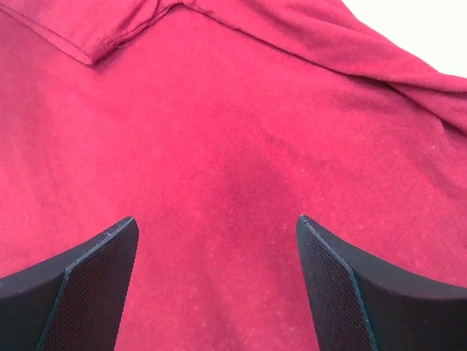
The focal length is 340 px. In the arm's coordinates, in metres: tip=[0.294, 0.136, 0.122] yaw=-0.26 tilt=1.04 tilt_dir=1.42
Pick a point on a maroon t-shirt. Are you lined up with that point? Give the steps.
Maroon t-shirt: at (215, 108)
Where the gripper would land if it went straight down: (246, 227)
Offset right in the picture ≈ -0.024 m
Offset up in the picture ≈ 0.096 m
Picture right, in the arm's axes = (cos(yaw), sin(yaw)) = (cos(-0.26), sin(-0.26)) = (0.966, -0.257)
Picture up, in the arm's axes = (-sin(yaw), cos(yaw)) = (0.257, 0.966)
Move = offset right × picture right + offset up × picture up = -0.024 × (0.966, -0.257) + 0.096 × (0.257, 0.966) = (0.001, 0.099) m
New position = tip + move = (0.294, 0.136) + (0.001, 0.099) = (0.295, 0.235) m
Distance to move = √(0.001² + 0.099²) = 0.099 m
Lined up (within 0.02 m)? 0.099 ≥ 0.02, so no
